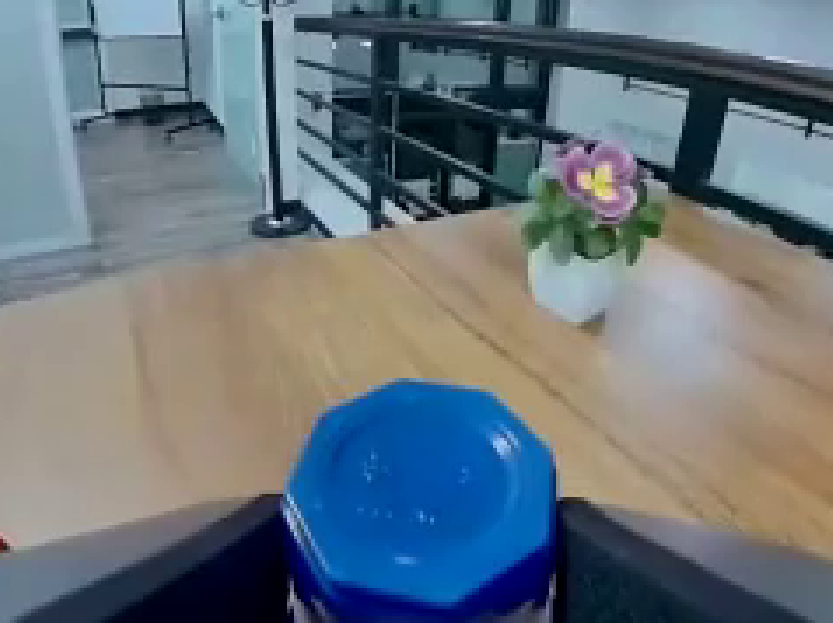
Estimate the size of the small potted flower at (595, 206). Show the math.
Physical size ≈ 13.8 cm
Opposite edges: (533, 294), (633, 154)
Size in pixels = sqrt((633 - 533)^2 + (294 - 154)^2) = 172 px
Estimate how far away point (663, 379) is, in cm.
37.0
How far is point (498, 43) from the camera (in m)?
1.214
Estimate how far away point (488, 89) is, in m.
5.779
